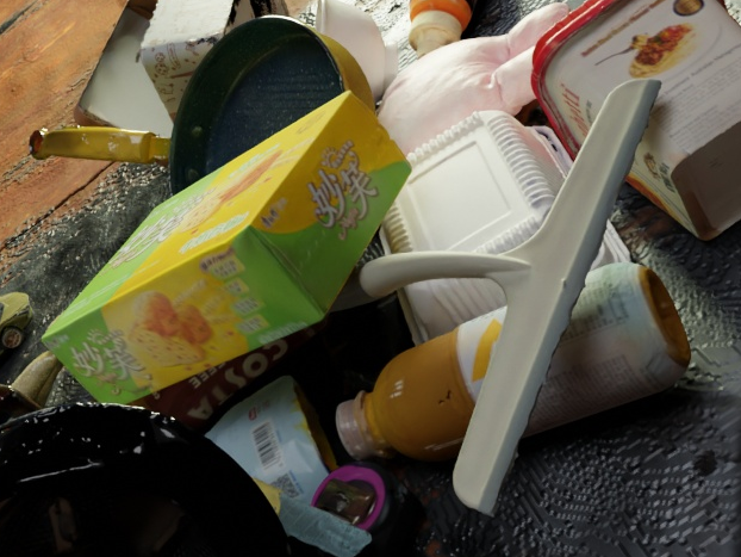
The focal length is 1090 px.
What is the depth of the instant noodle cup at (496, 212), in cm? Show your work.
Opposite edges: (403, 312), (615, 228)
True size ≈ 14.3 cm
Apparent size = √((615 − 403)² + (312 − 228)²) = 228 px
Distance from the camera = focal length × true size / apparent size = 1090 × 14.3 / 228 = 68.4 cm
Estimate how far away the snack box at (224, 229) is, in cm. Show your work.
Opposite edges: (63, 367), (406, 161)
True size ≈ 25.3 cm
Apparent size = √((406 − 63)² + (367 − 161)²) = 400 px
Distance from the camera = focal length × true size / apparent size = 1090 × 25.3 / 400 = 68.9 cm
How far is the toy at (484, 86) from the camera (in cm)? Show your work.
Opposite edges: (390, 84), (569, 13)
True size ≈ 13.7 cm
Apparent size = √((569 − 390)² + (84 − 13)²) = 193 px
Distance from the camera = focal length × true size / apparent size = 1090 × 13.7 / 193 = 77.4 cm
